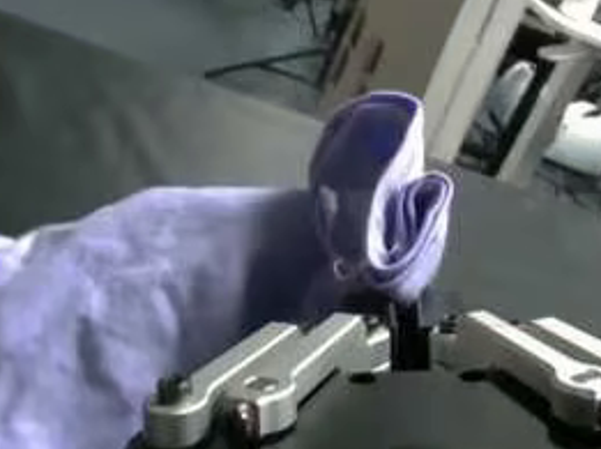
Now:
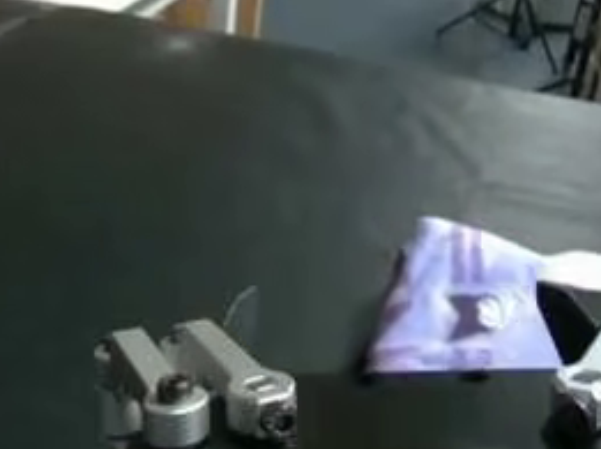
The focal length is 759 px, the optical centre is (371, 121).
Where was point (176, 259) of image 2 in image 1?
out of view
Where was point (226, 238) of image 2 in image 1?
out of view
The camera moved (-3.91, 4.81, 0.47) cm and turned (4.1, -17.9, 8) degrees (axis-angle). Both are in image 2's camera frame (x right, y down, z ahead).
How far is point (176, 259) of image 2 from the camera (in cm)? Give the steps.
Match in image 1: out of view, so can't triangulate
Depth ~ 35.0 cm
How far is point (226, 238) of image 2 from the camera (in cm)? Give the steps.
Match in image 1: out of view, so can't triangulate
Depth ~ 37.1 cm
